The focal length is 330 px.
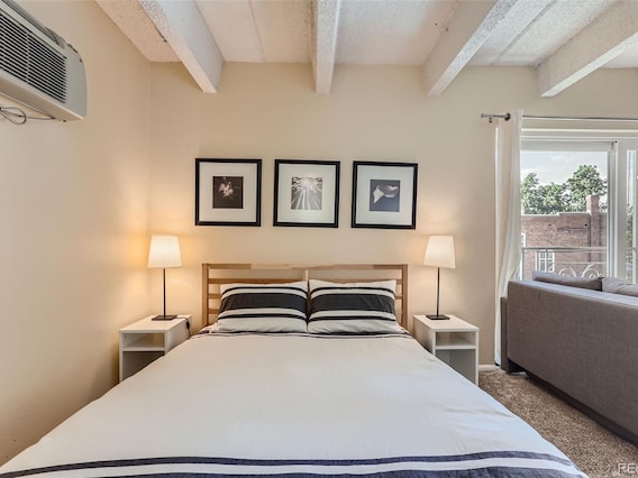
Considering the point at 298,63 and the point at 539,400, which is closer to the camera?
the point at 539,400

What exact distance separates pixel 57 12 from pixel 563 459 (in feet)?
9.62

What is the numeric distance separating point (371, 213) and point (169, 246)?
64.1 inches

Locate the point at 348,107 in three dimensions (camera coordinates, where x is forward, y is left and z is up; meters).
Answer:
(2.83, -0.26, 1.13)

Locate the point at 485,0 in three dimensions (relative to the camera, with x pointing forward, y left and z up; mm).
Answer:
(1835, -939, 1340)

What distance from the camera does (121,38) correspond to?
2421mm

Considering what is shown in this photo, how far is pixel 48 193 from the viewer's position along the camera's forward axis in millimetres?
1799

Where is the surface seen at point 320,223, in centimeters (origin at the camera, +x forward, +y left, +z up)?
(283, -2, 13)

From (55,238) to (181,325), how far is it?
1.05 m

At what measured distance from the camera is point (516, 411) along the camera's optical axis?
82.2 inches

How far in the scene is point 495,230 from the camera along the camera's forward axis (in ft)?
9.40

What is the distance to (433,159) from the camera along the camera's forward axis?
112 inches

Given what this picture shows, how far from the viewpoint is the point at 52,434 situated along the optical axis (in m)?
1.13

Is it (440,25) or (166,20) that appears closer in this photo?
(166,20)

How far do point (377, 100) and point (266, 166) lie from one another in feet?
3.63

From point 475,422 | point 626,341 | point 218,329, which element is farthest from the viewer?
point 218,329

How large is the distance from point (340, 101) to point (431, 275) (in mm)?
1686

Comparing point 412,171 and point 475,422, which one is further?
point 412,171

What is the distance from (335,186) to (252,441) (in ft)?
6.92

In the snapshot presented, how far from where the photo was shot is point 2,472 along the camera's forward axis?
95 centimetres

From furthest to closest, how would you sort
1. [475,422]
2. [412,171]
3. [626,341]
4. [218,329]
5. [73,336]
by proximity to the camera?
[412,171], [218,329], [73,336], [626,341], [475,422]

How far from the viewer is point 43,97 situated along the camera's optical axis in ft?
4.99

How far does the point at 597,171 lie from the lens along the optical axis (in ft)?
9.86
